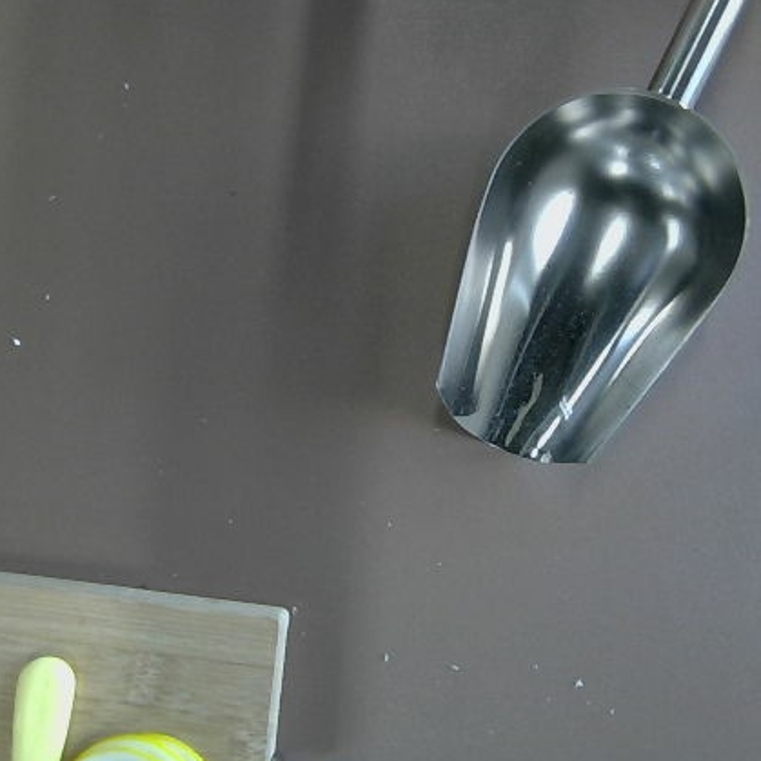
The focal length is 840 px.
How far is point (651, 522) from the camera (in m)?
0.35
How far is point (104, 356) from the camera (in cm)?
35.9
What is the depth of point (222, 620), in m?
0.34
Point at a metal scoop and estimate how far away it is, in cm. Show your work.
Location: (594, 282)
Endpoints: (508, 149), (746, 228)
Apparent size = √((746 − 508)² + (228 − 149)²) = 251 px
Physical size ≈ 9.2 cm
Distance = focal length × physical size ÷ apparent size = 840 × 9.2 ÷ 251 = 30.8 cm
